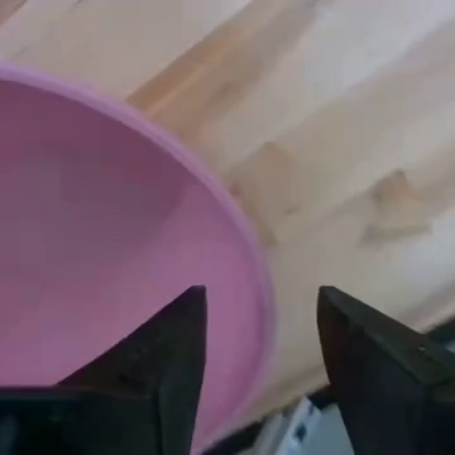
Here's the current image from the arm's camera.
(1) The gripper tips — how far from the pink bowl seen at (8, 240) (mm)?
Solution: About 113mm.
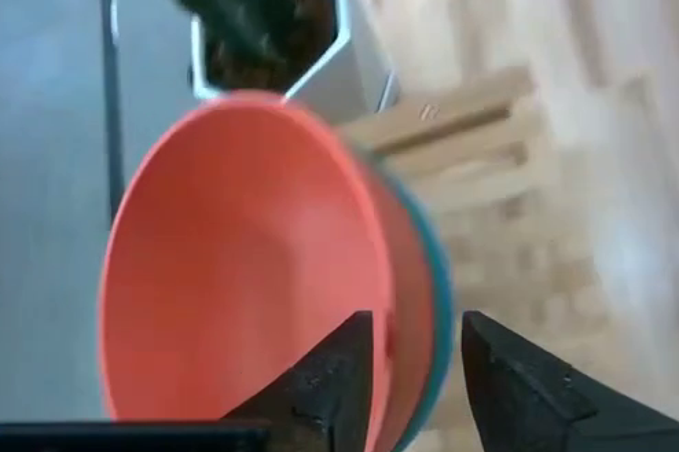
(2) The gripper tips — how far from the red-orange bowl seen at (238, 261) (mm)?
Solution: About 133mm.
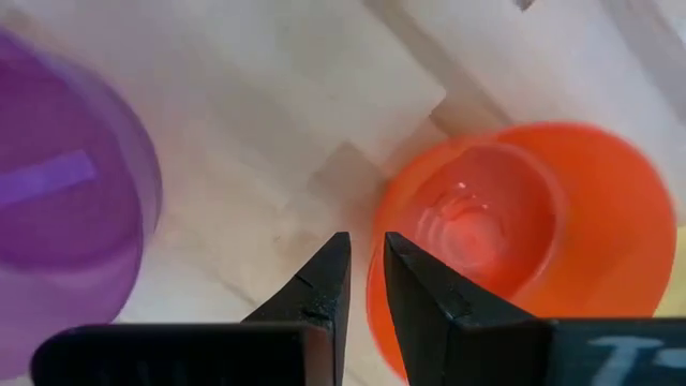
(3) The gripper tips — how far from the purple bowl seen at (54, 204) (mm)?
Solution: About 137mm.
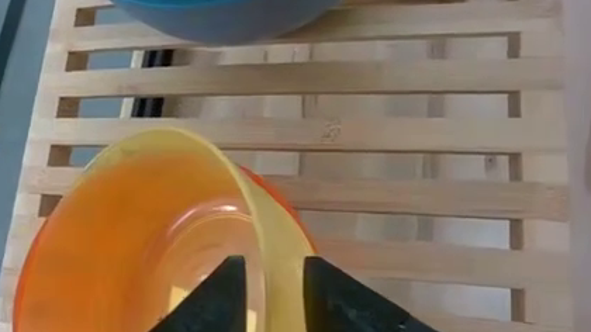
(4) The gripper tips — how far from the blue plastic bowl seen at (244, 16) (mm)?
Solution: About 93mm.
